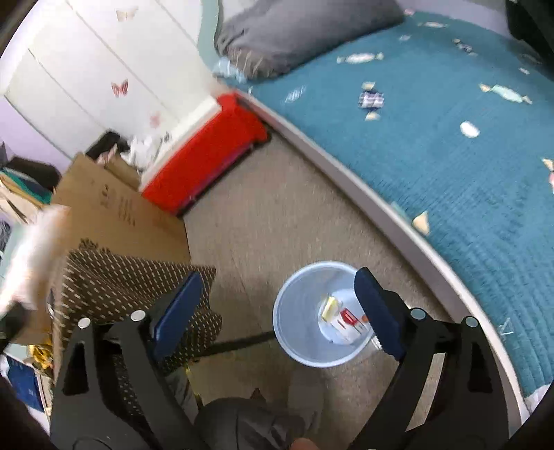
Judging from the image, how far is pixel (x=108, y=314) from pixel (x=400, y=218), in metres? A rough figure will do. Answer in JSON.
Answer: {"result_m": 0.44}
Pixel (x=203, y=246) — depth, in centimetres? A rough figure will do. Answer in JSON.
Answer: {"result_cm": 112}
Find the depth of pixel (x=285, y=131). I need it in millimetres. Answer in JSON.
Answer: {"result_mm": 679}
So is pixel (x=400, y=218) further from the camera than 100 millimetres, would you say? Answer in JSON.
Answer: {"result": true}
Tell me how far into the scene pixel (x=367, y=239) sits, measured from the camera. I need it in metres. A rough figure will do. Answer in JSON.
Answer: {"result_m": 0.71}
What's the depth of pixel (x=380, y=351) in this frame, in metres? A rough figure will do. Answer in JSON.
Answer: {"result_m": 0.51}
